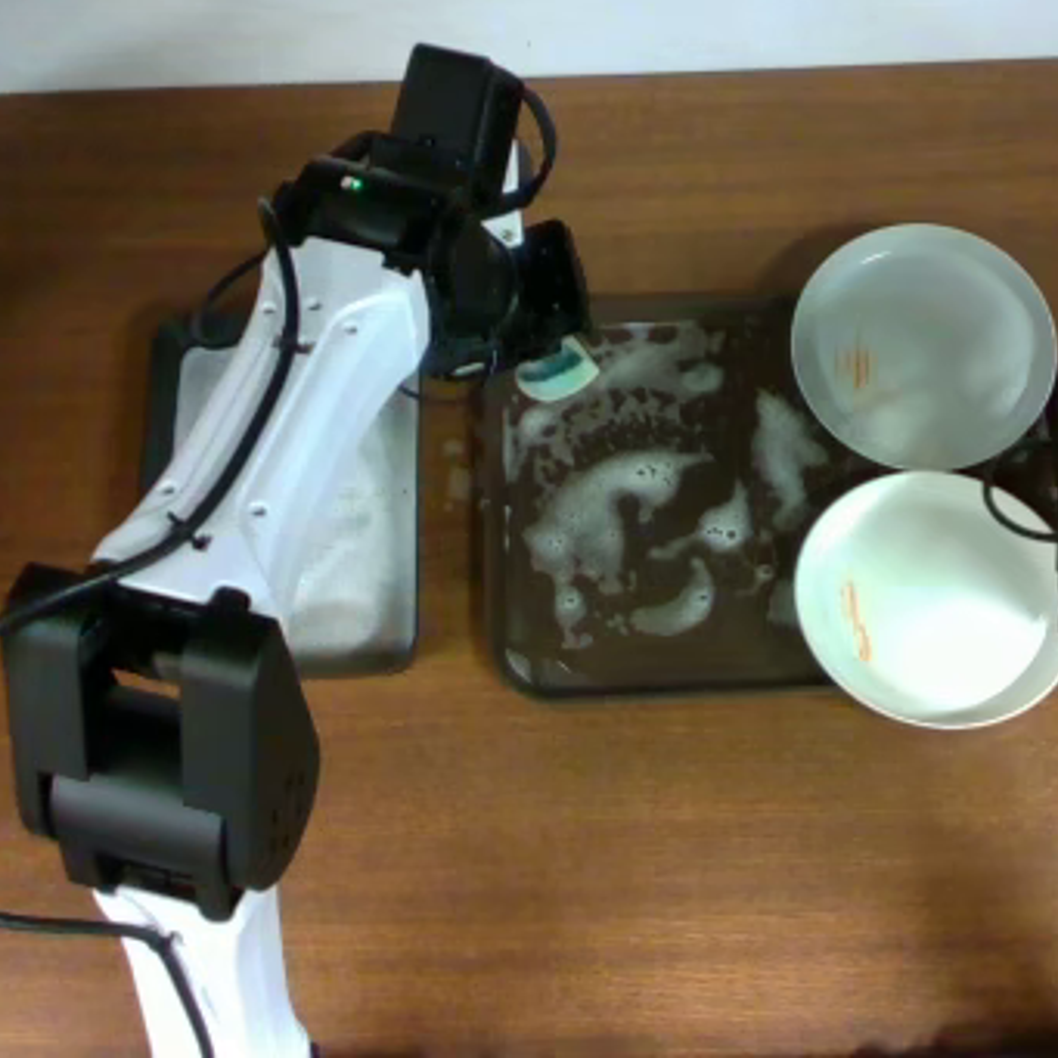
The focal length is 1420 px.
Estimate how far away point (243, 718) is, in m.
0.474
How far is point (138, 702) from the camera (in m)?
0.529
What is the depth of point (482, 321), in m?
0.731
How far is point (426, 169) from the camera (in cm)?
66.2
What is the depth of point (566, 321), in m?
0.769
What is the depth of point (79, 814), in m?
0.511
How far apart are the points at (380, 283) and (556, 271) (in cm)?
20.9
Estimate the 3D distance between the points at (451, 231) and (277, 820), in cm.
25.6
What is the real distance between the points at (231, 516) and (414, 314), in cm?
13.2
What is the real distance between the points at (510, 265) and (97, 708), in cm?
32.3
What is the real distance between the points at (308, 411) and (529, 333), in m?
0.252
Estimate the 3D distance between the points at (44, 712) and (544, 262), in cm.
38.0
